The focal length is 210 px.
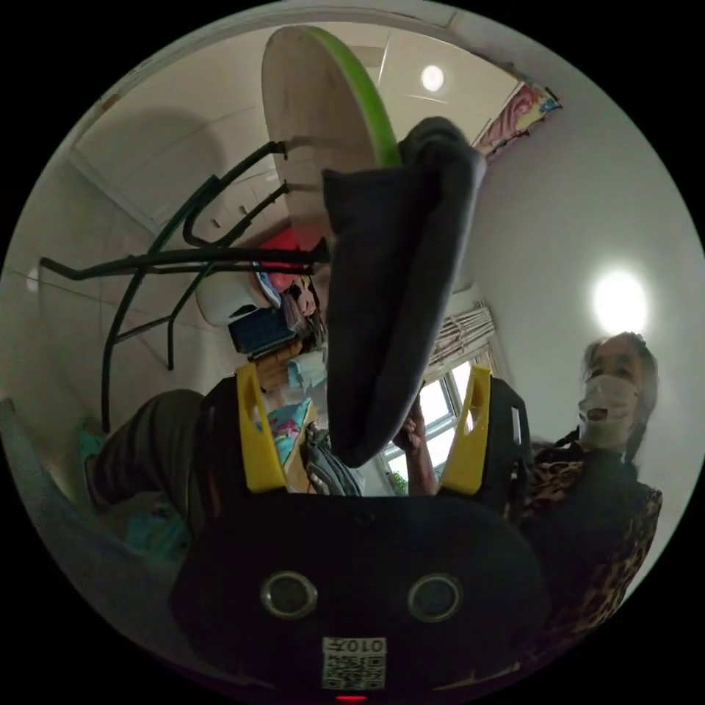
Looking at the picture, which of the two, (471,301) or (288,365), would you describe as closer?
(288,365)

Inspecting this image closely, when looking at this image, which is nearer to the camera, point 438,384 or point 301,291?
point 301,291

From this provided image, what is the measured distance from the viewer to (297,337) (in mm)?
2205

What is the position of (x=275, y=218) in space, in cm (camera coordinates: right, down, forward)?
(-66.0, -118.1, 140.5)

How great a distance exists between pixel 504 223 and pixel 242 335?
3.32m

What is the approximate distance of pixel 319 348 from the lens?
90.03 inches

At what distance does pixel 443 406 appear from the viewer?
3.35 metres

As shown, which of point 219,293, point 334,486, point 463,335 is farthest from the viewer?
point 463,335

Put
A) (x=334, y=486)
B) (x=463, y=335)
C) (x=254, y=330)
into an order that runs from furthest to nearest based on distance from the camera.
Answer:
(x=463, y=335) → (x=254, y=330) → (x=334, y=486)

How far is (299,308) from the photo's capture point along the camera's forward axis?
2.06 m

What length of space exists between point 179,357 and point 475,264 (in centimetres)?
371.7

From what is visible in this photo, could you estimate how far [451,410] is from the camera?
10.870 ft

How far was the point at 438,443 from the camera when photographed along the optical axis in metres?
3.28

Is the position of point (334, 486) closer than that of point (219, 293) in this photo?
Yes

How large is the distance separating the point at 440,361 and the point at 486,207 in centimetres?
222.1

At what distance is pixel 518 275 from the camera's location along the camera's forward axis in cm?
202.6

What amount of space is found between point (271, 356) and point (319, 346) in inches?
21.37

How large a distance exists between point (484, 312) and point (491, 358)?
0.79 m

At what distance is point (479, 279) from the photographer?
2766 mm

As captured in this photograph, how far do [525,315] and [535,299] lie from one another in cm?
30.6

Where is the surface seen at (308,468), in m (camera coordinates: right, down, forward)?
(-0.194, 0.447, 0.772)

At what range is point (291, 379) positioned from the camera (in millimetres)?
2051

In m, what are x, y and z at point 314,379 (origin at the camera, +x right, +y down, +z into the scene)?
(-0.433, 0.202, 2.188)
